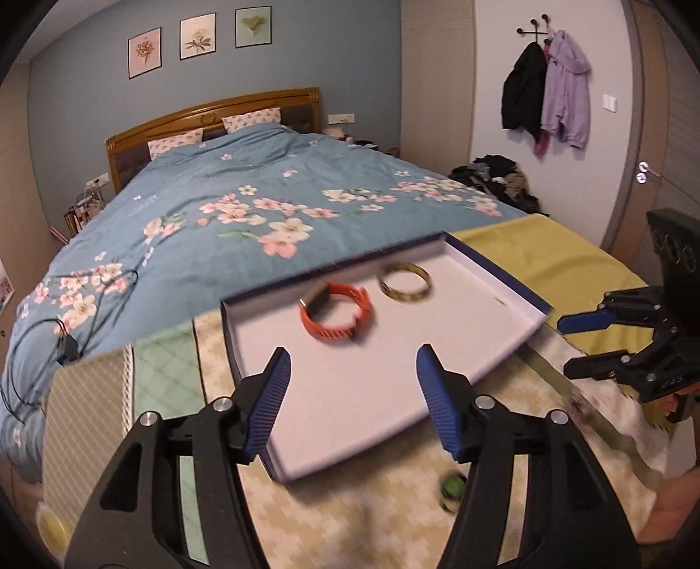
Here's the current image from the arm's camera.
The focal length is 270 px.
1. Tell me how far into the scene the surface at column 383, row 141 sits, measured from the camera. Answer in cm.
239.1cm, roughly.
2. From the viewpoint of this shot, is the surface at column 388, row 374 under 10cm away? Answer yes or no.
no
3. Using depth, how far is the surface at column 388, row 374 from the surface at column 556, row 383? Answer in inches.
It's about 6.6in.
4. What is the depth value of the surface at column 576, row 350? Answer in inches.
Approximately 8.5in.
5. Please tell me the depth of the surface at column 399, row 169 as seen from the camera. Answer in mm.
Around 1060mm.
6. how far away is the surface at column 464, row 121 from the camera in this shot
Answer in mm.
Maybe 1670mm.
